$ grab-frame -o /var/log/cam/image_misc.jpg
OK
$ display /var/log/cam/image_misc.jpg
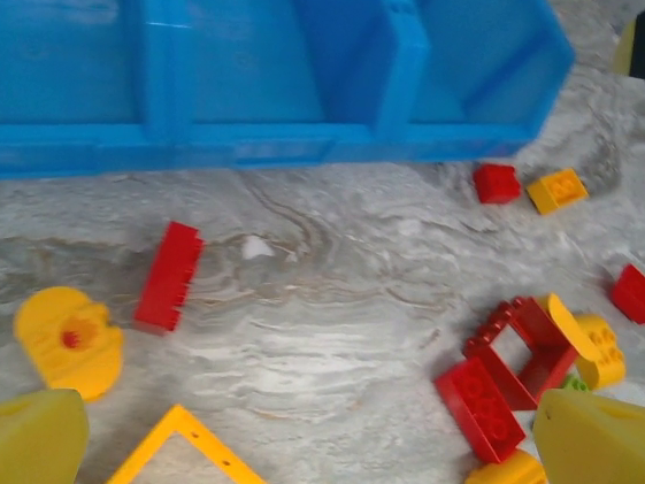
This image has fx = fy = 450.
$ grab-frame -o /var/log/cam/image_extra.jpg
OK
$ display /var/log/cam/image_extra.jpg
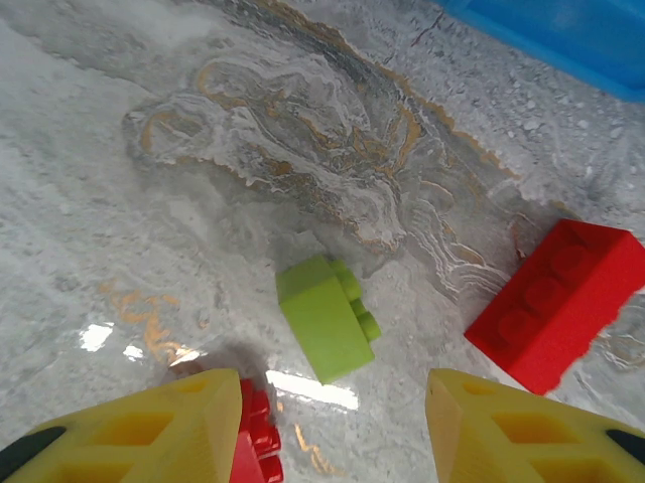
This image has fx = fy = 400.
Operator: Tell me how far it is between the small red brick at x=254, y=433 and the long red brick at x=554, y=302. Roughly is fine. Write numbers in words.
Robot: eleven centimetres
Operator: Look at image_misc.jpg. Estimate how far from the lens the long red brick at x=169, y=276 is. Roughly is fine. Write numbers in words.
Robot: twenty-six centimetres
